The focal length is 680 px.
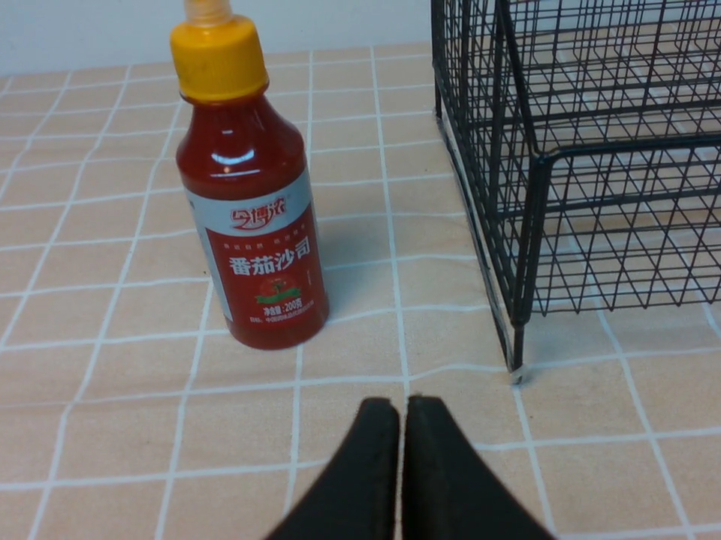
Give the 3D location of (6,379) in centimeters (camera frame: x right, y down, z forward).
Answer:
(-15.7, 4.9, 30.9)

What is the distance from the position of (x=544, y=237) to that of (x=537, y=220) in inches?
5.19

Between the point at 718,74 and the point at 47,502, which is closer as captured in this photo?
the point at 47,502

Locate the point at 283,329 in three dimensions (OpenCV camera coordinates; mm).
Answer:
(-34, 26, 301)

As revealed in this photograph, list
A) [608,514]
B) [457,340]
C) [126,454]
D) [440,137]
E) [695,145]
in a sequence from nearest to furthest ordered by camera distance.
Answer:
[695,145]
[608,514]
[126,454]
[457,340]
[440,137]

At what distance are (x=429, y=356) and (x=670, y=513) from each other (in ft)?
0.368

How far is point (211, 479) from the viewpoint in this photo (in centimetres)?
26.1

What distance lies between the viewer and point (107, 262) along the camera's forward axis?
37.0cm

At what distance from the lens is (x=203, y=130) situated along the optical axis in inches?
9.87

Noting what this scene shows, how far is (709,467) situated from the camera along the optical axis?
24.9cm

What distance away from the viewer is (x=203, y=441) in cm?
27.5

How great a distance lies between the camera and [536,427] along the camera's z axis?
0.268m

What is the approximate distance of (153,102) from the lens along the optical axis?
510 mm

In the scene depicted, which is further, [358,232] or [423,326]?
[358,232]

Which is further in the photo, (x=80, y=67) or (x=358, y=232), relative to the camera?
(x=80, y=67)

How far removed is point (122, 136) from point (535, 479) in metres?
0.363

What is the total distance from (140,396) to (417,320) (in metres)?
0.127

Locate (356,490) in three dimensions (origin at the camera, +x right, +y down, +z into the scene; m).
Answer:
(0.000, 0.027, 0.084)

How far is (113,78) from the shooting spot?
544 mm

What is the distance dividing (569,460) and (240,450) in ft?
0.420

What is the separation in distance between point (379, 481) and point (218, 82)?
18.1 cm

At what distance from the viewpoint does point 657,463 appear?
252 millimetres

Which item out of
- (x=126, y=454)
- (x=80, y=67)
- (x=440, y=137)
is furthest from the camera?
(x=80, y=67)
